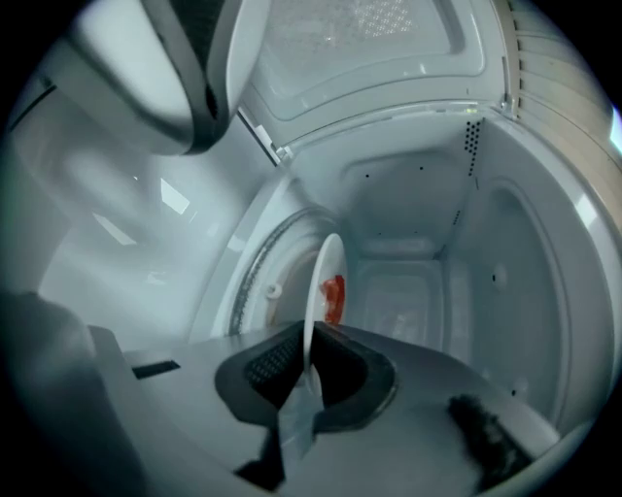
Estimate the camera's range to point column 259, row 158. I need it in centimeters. 15.2cm
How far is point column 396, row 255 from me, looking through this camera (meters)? 0.261m
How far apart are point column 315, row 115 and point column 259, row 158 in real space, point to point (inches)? 3.1in
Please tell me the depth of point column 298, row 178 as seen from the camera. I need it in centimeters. 13.9cm
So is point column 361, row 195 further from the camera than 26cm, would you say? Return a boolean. false
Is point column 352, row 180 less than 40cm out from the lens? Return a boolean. true
